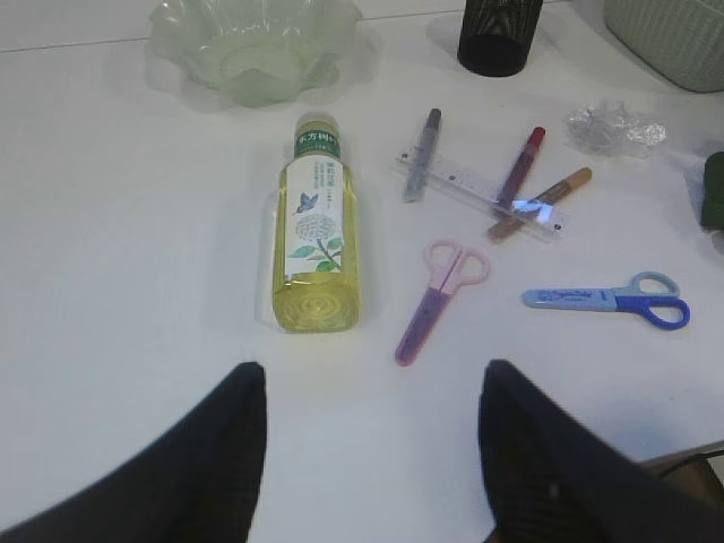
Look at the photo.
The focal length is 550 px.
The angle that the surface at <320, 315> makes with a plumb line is 4°.
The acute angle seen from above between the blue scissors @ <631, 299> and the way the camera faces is 88°.
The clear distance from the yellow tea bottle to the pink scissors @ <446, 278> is 1.3 inches.
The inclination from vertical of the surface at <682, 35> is 10°.
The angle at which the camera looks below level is 52°.
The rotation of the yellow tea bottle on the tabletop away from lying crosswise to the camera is 88°.
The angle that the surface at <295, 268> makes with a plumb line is 76°.
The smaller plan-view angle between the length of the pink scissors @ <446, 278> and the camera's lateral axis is 69°.
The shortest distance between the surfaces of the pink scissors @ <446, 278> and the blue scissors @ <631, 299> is 1.3 inches.
